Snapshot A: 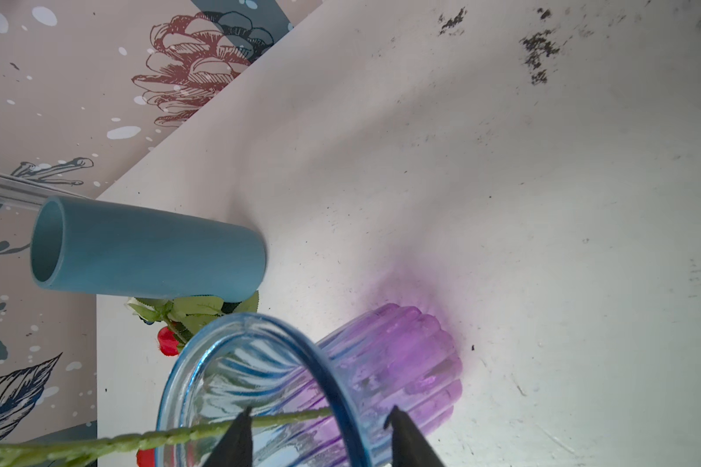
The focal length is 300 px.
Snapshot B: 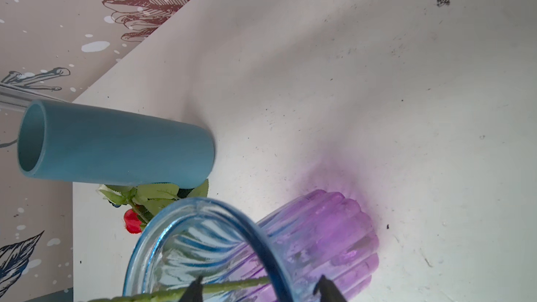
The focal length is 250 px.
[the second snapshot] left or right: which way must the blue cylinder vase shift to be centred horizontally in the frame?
right
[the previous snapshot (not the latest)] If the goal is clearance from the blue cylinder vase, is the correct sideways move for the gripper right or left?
right
